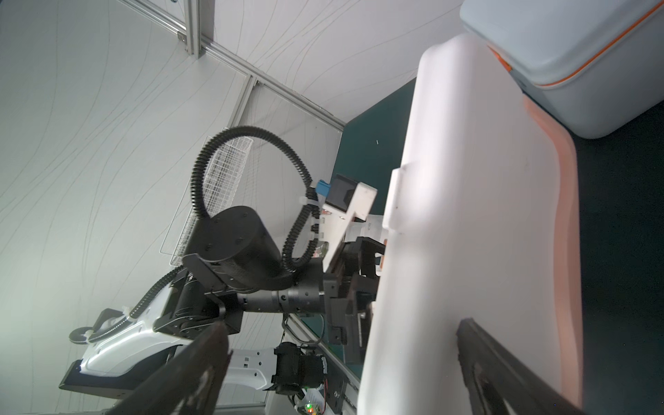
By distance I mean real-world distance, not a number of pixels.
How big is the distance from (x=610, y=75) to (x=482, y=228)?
0.255m

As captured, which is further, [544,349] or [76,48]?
[76,48]

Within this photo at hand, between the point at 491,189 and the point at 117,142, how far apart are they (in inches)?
34.93

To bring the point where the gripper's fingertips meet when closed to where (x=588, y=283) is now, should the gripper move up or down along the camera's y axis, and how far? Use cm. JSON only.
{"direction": "down", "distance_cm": 3.1}

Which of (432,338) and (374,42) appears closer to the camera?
(432,338)

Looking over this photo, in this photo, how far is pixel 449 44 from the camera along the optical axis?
0.121 metres

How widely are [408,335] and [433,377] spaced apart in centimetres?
1.5

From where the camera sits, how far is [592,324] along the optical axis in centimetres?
24.1

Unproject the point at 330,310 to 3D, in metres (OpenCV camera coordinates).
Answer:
(-0.007, 0.088, 0.206)

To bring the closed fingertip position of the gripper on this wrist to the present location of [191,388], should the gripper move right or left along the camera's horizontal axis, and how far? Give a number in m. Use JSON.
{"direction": "left", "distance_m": 0.052}

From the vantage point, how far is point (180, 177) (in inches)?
28.08

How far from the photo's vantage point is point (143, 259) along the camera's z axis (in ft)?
2.169

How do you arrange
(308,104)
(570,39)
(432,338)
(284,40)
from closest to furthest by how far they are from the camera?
(432,338) < (570,39) < (284,40) < (308,104)

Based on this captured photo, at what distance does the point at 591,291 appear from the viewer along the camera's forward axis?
249 mm

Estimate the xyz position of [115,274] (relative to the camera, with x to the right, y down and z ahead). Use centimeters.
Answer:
(-60.7, 18.0, 63.4)

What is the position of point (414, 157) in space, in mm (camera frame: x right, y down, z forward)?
(37, -21, 111)

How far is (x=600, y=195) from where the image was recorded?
26.6 centimetres

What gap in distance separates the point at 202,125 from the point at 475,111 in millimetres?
834

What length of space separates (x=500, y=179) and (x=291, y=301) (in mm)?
205

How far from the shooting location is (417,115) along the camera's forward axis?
4.64 inches

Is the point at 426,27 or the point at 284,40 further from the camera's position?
the point at 284,40

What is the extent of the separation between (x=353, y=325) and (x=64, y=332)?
2.721 feet

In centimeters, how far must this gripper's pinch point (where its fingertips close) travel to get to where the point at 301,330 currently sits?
71.2

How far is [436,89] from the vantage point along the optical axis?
11.5 cm

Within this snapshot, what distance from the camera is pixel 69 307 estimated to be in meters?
0.590

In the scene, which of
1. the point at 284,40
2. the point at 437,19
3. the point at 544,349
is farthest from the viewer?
the point at 284,40

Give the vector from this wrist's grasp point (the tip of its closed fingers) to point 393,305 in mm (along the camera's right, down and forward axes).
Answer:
(23, -11, 1)
